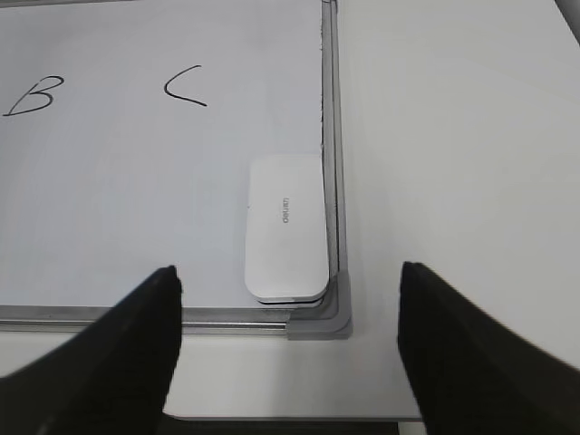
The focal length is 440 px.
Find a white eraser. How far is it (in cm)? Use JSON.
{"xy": [286, 248], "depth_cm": 33.8}
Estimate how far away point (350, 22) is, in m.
0.55
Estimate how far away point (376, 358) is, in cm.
31.5
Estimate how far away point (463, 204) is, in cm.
38.3
